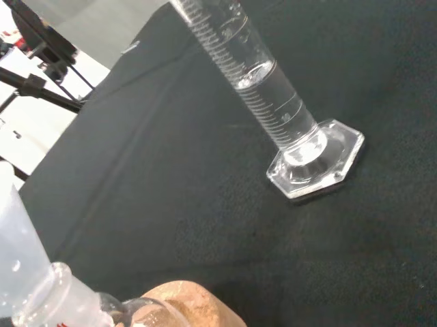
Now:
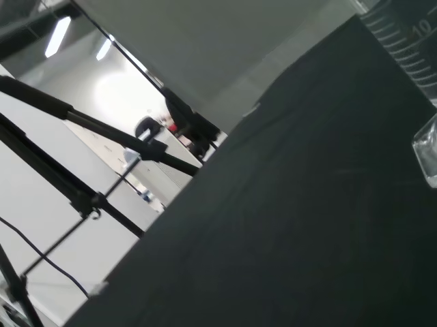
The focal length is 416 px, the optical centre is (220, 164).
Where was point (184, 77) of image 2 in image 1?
out of view
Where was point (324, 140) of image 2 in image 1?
[214, 96]
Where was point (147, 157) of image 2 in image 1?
[25, 93]
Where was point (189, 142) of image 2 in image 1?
[41, 62]
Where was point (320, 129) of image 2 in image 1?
[209, 85]
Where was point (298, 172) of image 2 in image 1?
[195, 122]
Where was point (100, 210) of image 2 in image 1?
out of view
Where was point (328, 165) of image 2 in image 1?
[220, 120]
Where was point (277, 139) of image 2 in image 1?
[168, 87]
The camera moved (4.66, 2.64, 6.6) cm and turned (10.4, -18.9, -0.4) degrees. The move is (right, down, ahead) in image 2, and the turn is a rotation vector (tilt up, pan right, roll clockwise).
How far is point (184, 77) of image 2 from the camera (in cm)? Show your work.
Same point in image 1: out of view, so can't triangulate
Depth ≈ 198.5 cm
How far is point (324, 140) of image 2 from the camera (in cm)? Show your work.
Same point in image 1: (214, 96)
Lens distortion: small
Corrected for the turn = (214, 96) rotated by (-10.4, 18.9, 0.4) degrees = (356, 172)
Parallax in x = 356 - 324 = 32 px
Pixels from centre = 356 - 220 = 136 px
Depth = (focal length × move right - pixels from centre × move ahead) / parallax = (416 × 4.66 - 136 × 6.6) / 32 = (1938.56 - 897.6) / 32 = 1040.96 / 32 = 32.5 cm
